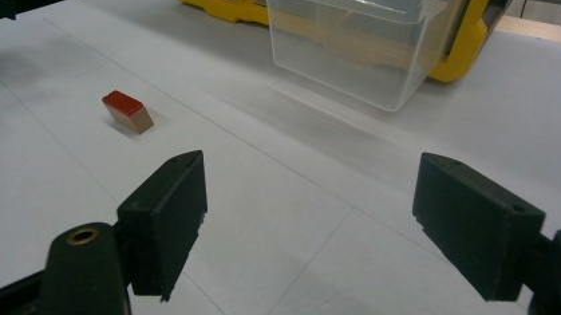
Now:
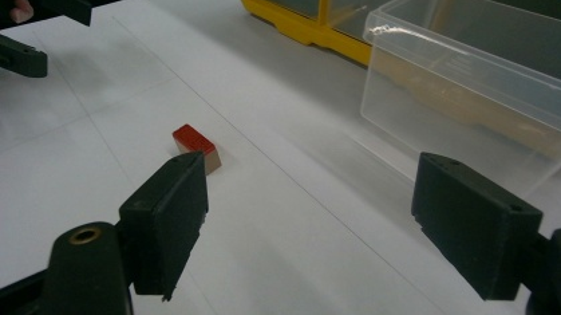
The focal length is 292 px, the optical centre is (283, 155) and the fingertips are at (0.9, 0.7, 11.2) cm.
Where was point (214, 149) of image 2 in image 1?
[143, 108]
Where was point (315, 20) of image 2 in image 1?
out of view
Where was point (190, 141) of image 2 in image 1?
[119, 103]
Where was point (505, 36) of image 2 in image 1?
out of view
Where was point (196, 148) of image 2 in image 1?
[125, 107]
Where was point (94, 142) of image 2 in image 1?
[29, 124]
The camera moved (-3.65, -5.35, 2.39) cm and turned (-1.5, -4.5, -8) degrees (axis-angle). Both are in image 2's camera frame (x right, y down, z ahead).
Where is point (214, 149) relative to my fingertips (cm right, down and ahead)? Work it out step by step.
Same point in image 1: (143, 108)
Lens distortion: small
Corrected for the turn = (143, 108) rotated by (1.5, 4.5, 8) degrees = (178, 85)
Disparity in y = 85 − 149 = -64 px
Pixels from centre = 85 − 155 = -70 px
Depth = (focal length × move down − pixels from centre × move ahead) / disparity = (292 × (-5.35) − (-70) × 2.39) / (-64) = (-1562.2 − (-167.3)) / (-64) = -1394.9 / (-64) = 21.8 cm
Right of the camera = (x − centre x) × depth / focal length = (214 − 283) × 21.8 / 292 = -5.2 cm
Down from the camera = (y − centre y) × depth / focal length = (149 − 155) × 21.8 / 292 = -0.4 cm
Offset = (right, down, depth) − fingertips = (-5.2, -0.4, 21.8) − (0.9, 0.7, 11.2) = (-6.1, -1.1, 10.6) cm
Is that point where the fingertips would close? no
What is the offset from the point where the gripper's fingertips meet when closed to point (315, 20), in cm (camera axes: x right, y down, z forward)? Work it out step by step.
Same point in image 1: out of view, so can't triangulate
Estimated depth ≈ 32.9 cm
Right of the camera = (x − centre x) × depth / focal length = (315 − 283) × 32.9 / 292 = 3.6 cm
Down from the camera = (y − centre y) × depth / focal length = (20 − 155) × 32.9 / 292 = -15.2 cm
Offset = (right, down, depth) − fingertips = (3.6, -15.2, 32.9) − (0.9, 0.7, 11.2) = (2.7, -15.9, 21.7) cm
Is that point where the fingertips would close? no
